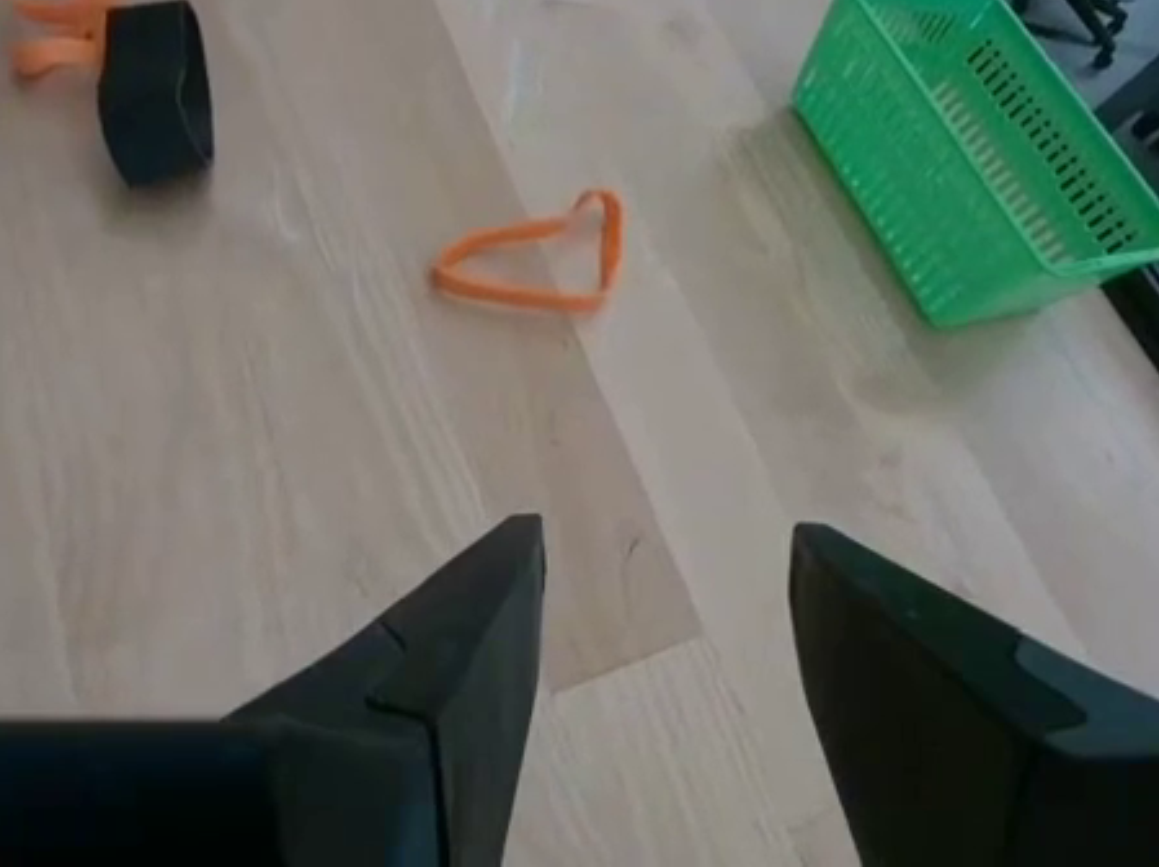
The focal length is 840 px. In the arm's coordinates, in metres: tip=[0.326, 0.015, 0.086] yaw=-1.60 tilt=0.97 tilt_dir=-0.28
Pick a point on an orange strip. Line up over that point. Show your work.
Orange strip: pixel (491, 238)
Going straight down, the gripper lands at: (488, 712)
Gap right in the image ≈ -0.011 m
Gap up in the image ≈ 0.138 m
Image right, in the arm's axes = (cos(yaw), sin(yaw)) = (cos(-1.60), sin(-1.60)) = (-0.029, -1.000)
Image up, in the arm's axes = (-sin(yaw), cos(yaw)) = (1.000, -0.029)
Move = gap right · image right + gap up · image up = -0.011 · (-0.029, -1.000) + 0.138 · (1.000, -0.029) = (0.138, 0.007) m
New position = tip + move = (0.326, 0.015) + (0.138, 0.007) = (0.464, 0.022) m
Length of the move = √(0.138² + 0.007²) = 0.138 m
Lined up already (within 0.02 m)? 0.138 ≥ 0.02, so no
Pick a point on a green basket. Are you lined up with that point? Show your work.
Green basket: pixel (989, 109)
Going straight down, the gripper lands at: (488, 712)
Gap right in the image ≈ 0.214 m
Gap up in the image ≈ 0.284 m
Image right, in the arm's axes = (cos(yaw), sin(yaw)) = (cos(-1.60), sin(-1.60)) = (-0.029, -1.000)
Image up, in the arm's axes = (-sin(yaw), cos(yaw)) = (1.000, -0.029)
Move = gap right · image right + gap up · image up = 0.214 · (-0.029, -1.000) + 0.284 · (1.000, -0.029) = (0.278, -0.222) m
New position = tip + move = (0.326, 0.015) + (0.278, -0.222) = (0.604, -0.207) m
Length of the move = √(0.278² + (-0.222)²) = 0.356 m
Lined up (within 0.02 m)? 0.356 ≥ 0.02, so no
